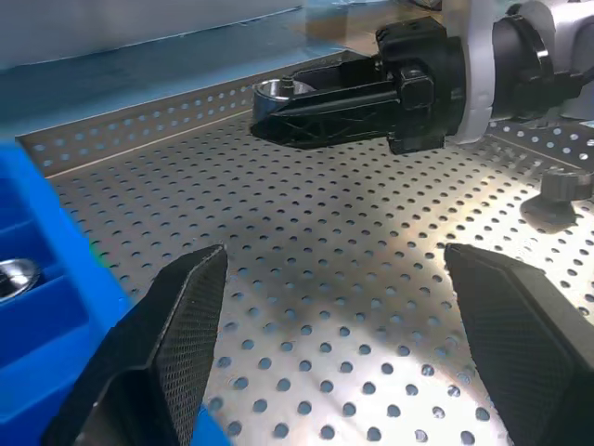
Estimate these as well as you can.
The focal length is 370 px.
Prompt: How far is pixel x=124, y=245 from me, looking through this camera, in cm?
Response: 26.6 cm

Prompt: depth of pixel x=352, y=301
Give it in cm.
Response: 22.5 cm

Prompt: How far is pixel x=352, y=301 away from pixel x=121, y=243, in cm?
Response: 17.2 cm

